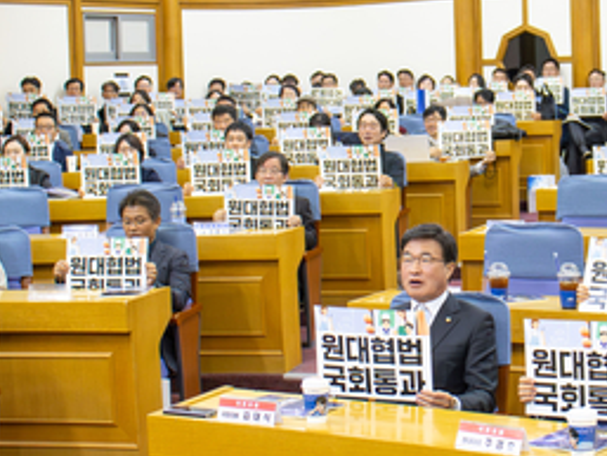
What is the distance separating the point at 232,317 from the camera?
6.42 m

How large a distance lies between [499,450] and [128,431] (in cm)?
282

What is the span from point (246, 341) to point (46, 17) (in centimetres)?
1002

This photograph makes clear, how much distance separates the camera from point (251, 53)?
17043 millimetres

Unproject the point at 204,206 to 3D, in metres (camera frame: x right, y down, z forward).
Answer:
(-0.63, -0.14, 8.13)

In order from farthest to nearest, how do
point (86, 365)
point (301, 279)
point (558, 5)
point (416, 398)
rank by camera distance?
point (558, 5) → point (301, 279) → point (86, 365) → point (416, 398)

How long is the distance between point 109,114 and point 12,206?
20.4 ft

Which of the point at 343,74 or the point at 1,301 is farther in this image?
the point at 343,74

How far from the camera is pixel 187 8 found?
1680 cm

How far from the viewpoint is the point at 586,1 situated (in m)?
14.7

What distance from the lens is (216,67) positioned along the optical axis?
1698cm

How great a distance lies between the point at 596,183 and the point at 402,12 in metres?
10.1

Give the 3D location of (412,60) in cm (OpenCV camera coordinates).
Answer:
(147, -227, 1627)

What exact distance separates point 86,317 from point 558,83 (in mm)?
7923

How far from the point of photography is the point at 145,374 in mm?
5315

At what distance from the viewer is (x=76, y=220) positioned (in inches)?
329

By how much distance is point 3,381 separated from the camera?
17.9 feet

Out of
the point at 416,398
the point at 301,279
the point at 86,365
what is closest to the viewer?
the point at 416,398

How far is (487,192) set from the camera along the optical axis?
10070mm

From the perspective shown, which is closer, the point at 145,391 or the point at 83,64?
the point at 145,391

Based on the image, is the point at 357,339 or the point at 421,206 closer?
the point at 357,339

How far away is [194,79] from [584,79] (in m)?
5.40

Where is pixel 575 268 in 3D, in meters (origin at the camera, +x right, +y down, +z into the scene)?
(1.07, 0.16, 4.68)
